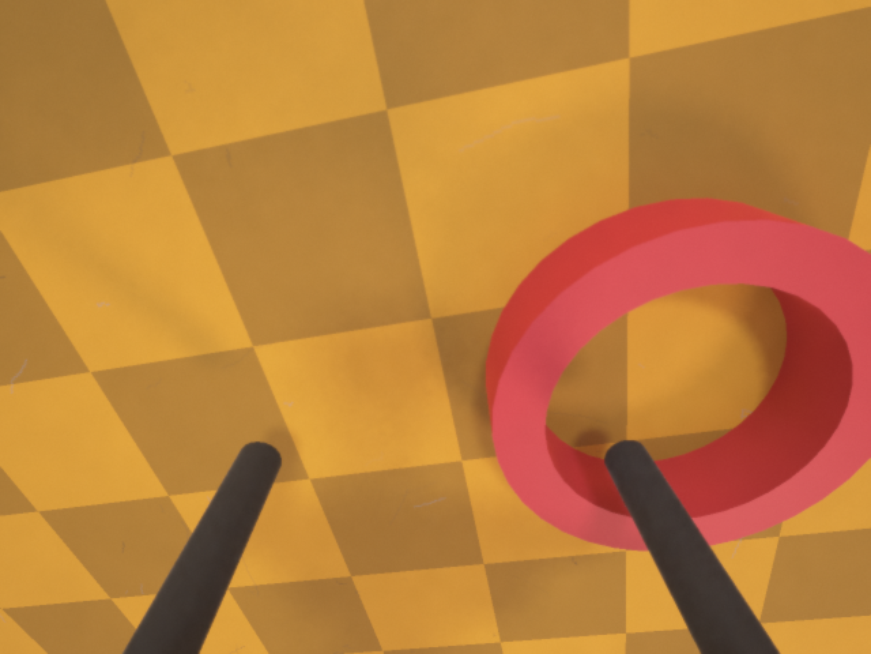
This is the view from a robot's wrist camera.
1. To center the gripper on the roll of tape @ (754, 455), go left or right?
Right.
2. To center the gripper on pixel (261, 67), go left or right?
Left.
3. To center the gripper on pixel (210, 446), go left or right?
Left.
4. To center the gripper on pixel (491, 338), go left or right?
Right.
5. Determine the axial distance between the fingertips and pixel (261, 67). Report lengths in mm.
18 mm.
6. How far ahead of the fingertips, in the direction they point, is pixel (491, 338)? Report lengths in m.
0.017 m.
